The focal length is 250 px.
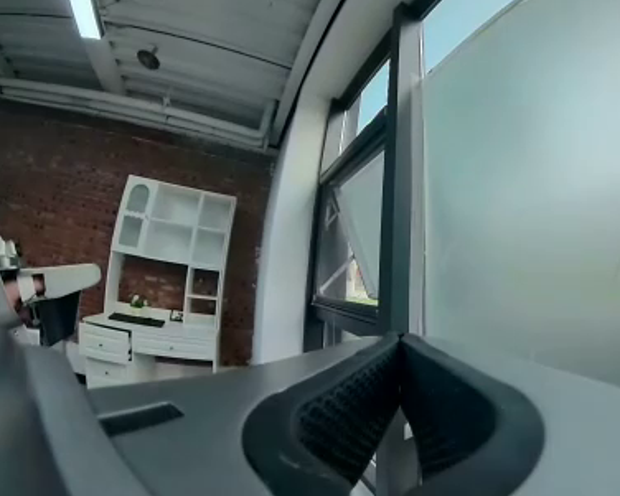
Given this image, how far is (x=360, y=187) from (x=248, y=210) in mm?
1622

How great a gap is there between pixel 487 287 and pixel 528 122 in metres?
0.424

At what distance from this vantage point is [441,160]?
0.679 meters

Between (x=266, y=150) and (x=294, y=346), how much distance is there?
209.2cm

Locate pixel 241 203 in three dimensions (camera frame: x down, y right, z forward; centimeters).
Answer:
(-45.1, -73.0, 270.3)

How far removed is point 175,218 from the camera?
238.7 cm

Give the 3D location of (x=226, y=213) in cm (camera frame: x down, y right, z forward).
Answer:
(-32.2, -82.4, 253.1)

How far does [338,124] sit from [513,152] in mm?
1568

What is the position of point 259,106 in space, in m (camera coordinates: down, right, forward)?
(-1.424, -0.599, 2.427)

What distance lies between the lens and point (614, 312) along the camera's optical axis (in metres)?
0.202

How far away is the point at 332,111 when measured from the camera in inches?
69.94

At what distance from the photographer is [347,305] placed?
1.105m

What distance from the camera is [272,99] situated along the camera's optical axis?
230.0cm

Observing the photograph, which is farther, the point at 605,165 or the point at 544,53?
the point at 544,53

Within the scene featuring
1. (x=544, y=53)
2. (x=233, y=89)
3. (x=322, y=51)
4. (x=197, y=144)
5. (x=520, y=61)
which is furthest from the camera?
(x=197, y=144)

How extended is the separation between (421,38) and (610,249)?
1220 mm

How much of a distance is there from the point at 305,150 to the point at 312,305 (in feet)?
3.450

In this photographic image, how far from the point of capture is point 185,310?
233.9cm

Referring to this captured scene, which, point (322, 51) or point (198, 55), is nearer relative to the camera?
point (322, 51)

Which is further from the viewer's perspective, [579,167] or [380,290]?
[380,290]

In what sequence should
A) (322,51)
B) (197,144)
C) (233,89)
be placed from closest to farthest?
(322,51), (233,89), (197,144)

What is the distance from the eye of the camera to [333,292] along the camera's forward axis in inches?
64.07

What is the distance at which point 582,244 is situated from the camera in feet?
0.870
